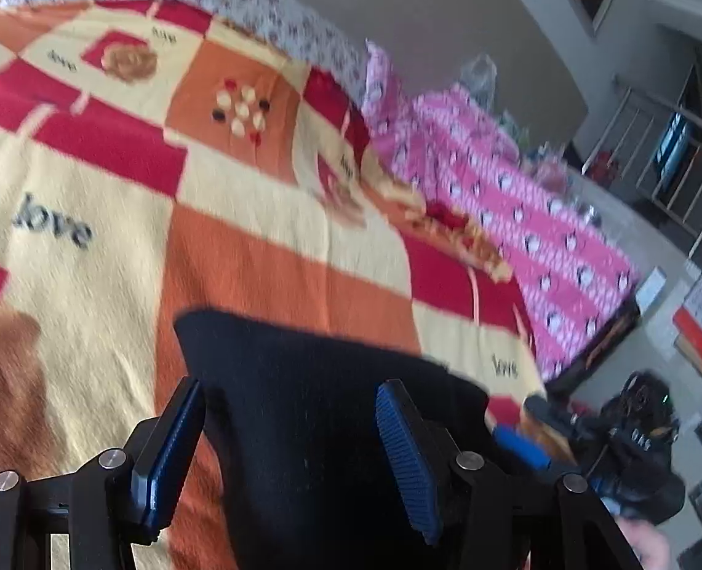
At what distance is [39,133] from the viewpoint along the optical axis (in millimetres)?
183

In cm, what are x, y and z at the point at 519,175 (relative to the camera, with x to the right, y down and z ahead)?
(54.0, -34.1, 107.7)

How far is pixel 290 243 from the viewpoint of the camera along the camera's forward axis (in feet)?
0.99

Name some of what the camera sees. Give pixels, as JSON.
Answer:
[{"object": "pants", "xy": [327, 511]}]

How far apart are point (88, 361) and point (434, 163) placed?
1.25 metres

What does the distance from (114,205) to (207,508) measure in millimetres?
192

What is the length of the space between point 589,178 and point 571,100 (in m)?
0.49

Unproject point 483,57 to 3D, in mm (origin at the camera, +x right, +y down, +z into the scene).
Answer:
(624, -991, 1382)

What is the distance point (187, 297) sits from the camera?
0.21 metres

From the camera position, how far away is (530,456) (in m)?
0.27

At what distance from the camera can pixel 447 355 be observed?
1.292 ft

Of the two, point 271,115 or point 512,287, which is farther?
point 512,287

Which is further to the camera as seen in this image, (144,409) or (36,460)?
(144,409)

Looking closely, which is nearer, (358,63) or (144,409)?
(144,409)

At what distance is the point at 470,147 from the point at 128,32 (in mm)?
1100

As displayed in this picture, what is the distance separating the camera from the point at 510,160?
1252 millimetres

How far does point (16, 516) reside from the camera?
4.0cm

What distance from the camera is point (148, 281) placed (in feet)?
0.66
